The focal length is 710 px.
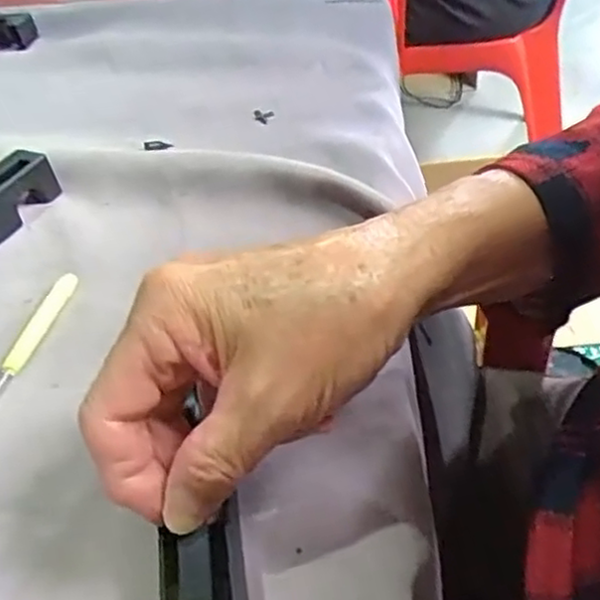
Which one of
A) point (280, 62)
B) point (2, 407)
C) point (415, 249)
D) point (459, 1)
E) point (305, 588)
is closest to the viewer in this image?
point (415, 249)

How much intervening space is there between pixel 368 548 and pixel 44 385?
6.80 inches

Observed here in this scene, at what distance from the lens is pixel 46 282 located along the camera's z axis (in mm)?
394

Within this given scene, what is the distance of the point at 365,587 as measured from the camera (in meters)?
0.253

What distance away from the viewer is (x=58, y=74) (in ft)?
1.941

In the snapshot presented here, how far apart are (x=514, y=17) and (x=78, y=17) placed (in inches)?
25.44

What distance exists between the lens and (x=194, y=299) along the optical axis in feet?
0.735

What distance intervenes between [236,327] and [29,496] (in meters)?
0.135

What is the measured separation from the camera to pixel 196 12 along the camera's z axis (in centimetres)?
64.0

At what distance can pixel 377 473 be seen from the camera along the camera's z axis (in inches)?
11.06

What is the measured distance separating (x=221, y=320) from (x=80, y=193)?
0.262 m

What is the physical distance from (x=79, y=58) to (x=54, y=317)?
1.055 ft

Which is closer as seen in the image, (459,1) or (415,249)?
(415,249)

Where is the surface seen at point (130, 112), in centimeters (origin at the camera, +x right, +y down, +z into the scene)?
(-12.8, -14.2, 53.8)

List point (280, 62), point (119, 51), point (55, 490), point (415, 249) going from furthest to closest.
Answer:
point (119, 51) > point (280, 62) > point (55, 490) > point (415, 249)

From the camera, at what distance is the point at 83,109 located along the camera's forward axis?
21.52 inches

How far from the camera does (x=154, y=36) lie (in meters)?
0.604

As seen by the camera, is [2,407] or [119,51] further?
[119,51]

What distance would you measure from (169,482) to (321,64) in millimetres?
387

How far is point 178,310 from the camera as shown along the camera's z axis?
0.224m

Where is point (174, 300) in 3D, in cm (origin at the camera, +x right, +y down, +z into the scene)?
(-3.9, 0.0, 22.5)

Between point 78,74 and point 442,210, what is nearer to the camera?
point 442,210

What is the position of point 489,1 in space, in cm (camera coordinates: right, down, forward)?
(27.1, -42.8, 96.7)
